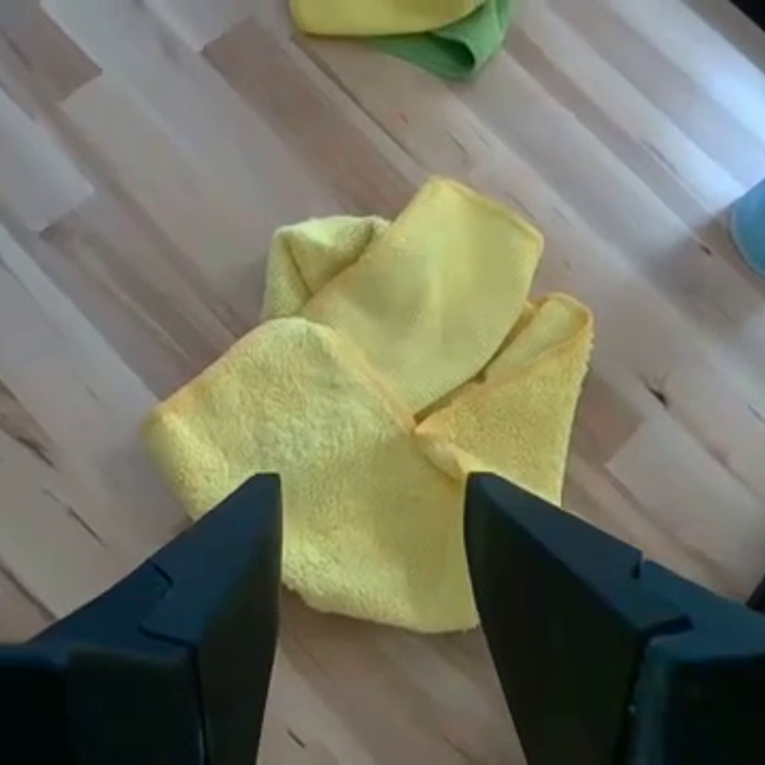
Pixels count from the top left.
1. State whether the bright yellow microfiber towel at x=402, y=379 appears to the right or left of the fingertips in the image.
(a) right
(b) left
a
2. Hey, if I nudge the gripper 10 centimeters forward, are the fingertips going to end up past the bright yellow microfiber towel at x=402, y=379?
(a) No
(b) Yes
a
